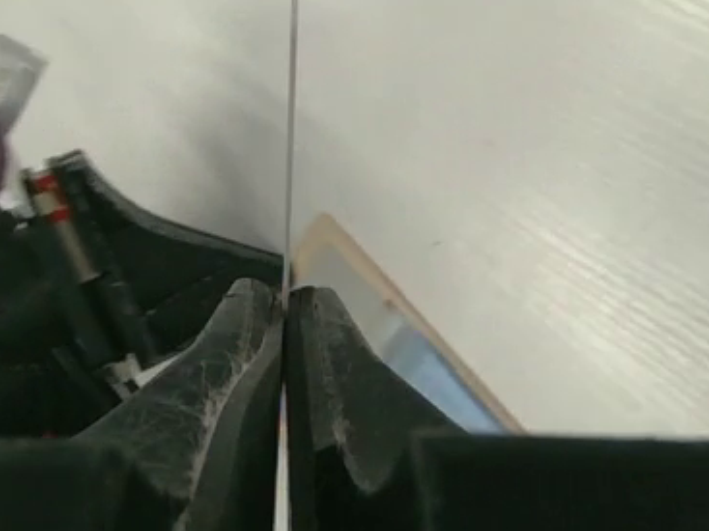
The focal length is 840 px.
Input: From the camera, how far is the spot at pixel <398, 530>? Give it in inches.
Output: 1.3 inches
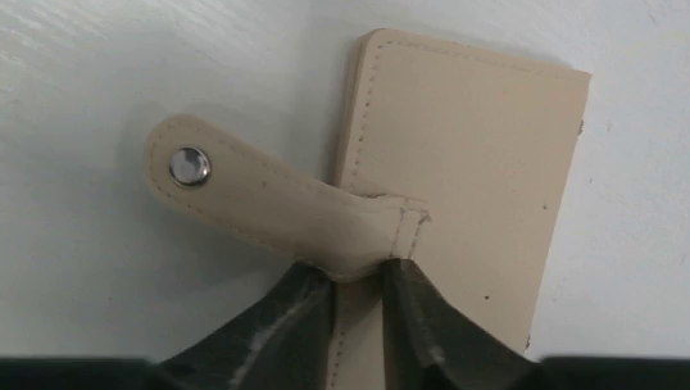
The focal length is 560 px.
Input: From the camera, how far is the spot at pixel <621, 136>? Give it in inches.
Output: 7.6 inches
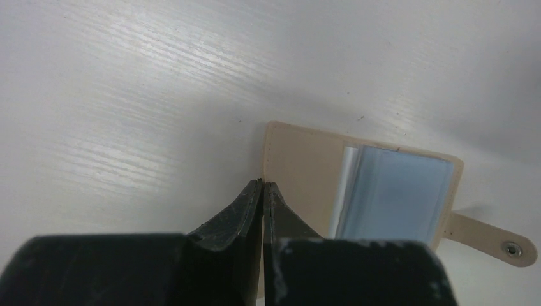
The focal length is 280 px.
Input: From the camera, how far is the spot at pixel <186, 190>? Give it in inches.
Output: 6.6 inches
